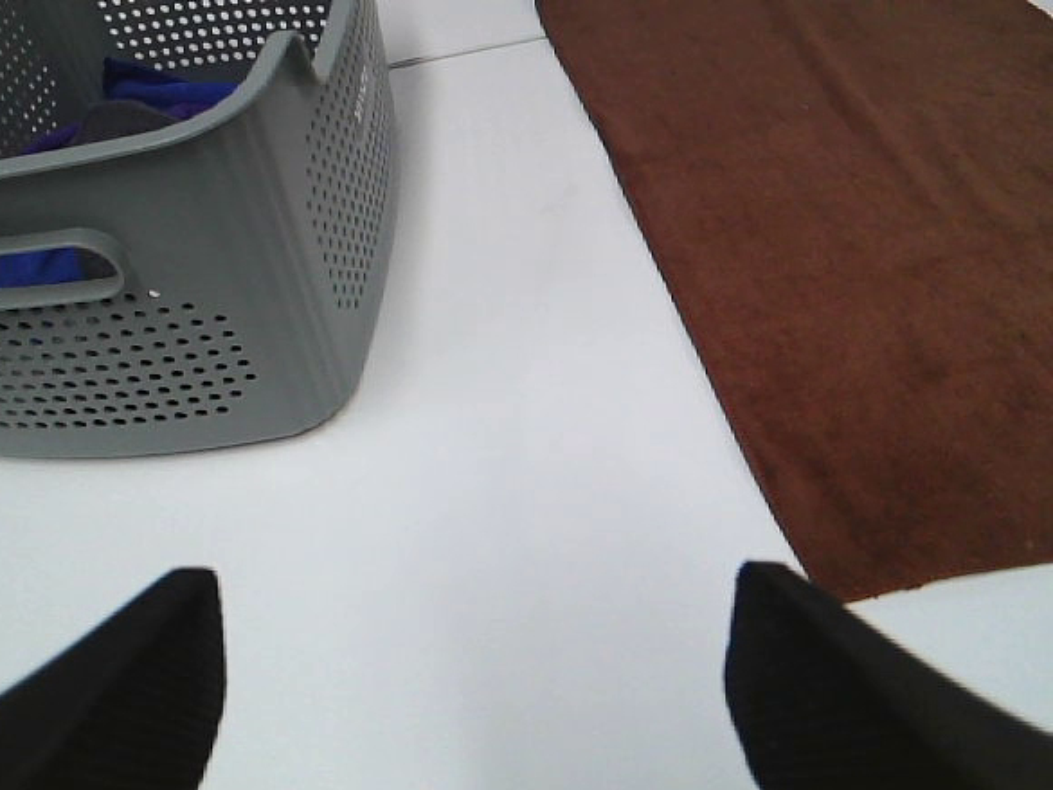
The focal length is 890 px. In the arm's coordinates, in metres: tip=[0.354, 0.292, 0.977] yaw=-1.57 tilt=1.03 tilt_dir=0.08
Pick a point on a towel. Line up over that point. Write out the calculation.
Towel: pixel (855, 252)
Where the gripper would land: below the image
Error right in the image ≈ 0.156 m
Error up in the image ≈ 0.251 m
Image right, in the arm's axes = (cos(yaw), sin(yaw)) = (cos(-1.57), sin(-1.57)) = (0.001, -1.000)
Image up, in the arm's axes = (-sin(yaw), cos(yaw)) = (1.000, 0.001)
Move = error right × image right + error up × image up = 0.156 × (0.001, -1.000) + 0.251 × (1.000, 0.001) = (0.251, -0.156) m
New position = tip + move = (0.354, 0.292) + (0.251, -0.156) = (0.605, 0.136) m
Length of the move = √(0.251² + (-0.156)²) = 0.296 m
Lined up already (within 0.02 m)? 0.296 ≥ 0.02, so no
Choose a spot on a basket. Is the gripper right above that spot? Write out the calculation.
Basket: pixel (171, 308)
Where the gripper would land: below the image
Error right in the image ≈ -0.122 m
Error up in the image ≈ 0.175 m
Image right, in the arm's axes = (cos(yaw), sin(yaw)) = (cos(-1.57), sin(-1.57)) = (0.001, -1.000)
Image up, in the arm's axes = (-sin(yaw), cos(yaw)) = (1.000, 0.001)
Move = error right × image right + error up × image up = -0.122 × (0.001, -1.000) + 0.175 × (1.000, 0.001) = (0.175, 0.122) m
New position = tip + move = (0.354, 0.292) + (0.175, 0.122) = (0.529, 0.414) m
Length of the move = √(0.175² + 0.122²) = 0.213 m
Lined up (within 0.02 m)? 0.213 ≥ 0.02, so no
